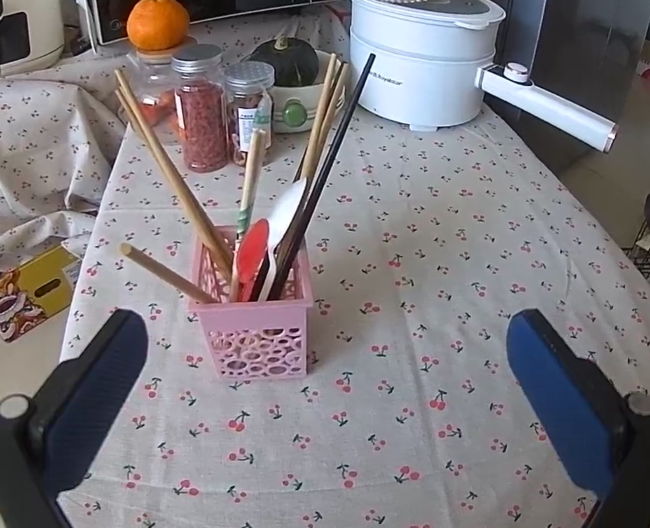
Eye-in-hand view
Q: Give the depth of point (235,466) relative to the camera.
A. 39.8 cm B. 19.1 cm C. 27.5 cm
A: C
Q: Tell me the distance from the camera to point (567,440).
A. 4.1 cm B. 7.9 cm
A: B
Q: What's the as-the-crow-flies distance from point (422,138) to point (504,178)?
A. 13.3 cm B. 19.5 cm
A: A
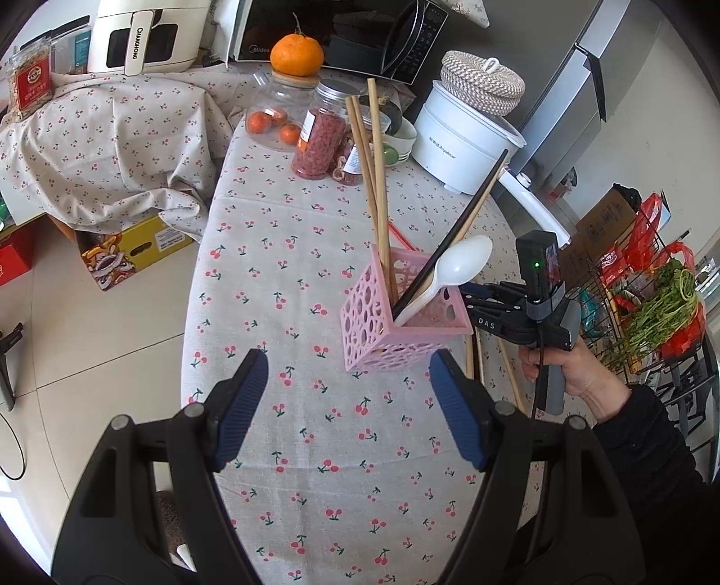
Q: Give the depth of point (405,278) relative to the camera.
A. 42.2 cm B. 25.1 cm C. 8.9 cm D. 14.9 cm
A: B
Q: Tell me the distance from the camera to point (537,402).
A. 114.6 cm B. 25.6 cm C. 54.2 cm
A: B
Q: What's the as-the-crow-flies distance from point (166,195) to point (309,459)?
A. 102.5 cm B. 53.5 cm
A: B
